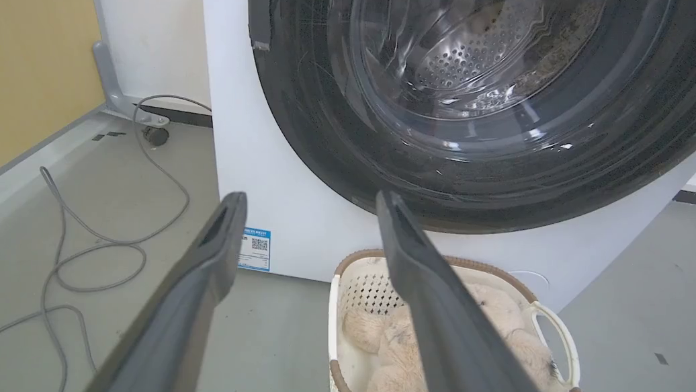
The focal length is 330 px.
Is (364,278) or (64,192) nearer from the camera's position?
(364,278)

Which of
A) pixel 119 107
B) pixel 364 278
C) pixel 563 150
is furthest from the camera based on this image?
pixel 119 107

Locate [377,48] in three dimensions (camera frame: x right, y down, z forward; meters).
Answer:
(0.033, -0.173, 0.382)

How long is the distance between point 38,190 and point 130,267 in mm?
381

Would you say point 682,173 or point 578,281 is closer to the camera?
point 682,173

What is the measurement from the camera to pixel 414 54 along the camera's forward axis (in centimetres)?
41.0

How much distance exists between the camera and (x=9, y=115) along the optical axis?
2.076 feet

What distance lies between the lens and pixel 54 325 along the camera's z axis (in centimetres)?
50.3

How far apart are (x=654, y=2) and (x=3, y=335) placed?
3.210ft

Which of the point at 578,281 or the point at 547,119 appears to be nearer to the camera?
the point at 547,119

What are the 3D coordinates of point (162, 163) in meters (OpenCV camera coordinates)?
(-0.518, -0.088, 0.865)

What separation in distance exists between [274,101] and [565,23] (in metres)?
0.351

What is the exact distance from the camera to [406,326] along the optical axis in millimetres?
494

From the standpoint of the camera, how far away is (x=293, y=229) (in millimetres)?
533

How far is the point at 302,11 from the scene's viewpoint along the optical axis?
1.009 feet

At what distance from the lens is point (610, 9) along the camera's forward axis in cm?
36.1

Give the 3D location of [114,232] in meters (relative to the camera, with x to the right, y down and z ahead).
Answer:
(-0.508, 0.081, 0.668)

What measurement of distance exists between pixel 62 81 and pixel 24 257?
456mm

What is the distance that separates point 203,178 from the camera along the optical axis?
2.771ft

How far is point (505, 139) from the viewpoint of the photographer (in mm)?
441

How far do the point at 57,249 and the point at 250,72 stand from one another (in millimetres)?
597

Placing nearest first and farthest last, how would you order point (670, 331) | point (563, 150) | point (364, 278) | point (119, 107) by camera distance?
point (563, 150) < point (364, 278) < point (670, 331) < point (119, 107)

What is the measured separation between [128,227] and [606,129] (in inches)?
33.43
